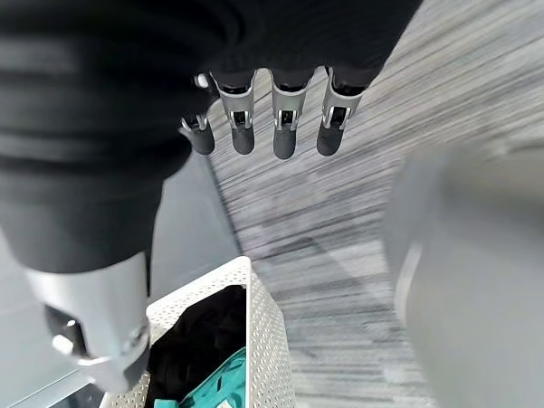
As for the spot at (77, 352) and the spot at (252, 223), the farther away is the spot at (252, 223).
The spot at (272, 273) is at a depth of 78.1 cm.
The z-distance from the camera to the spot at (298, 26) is 7.1 cm.
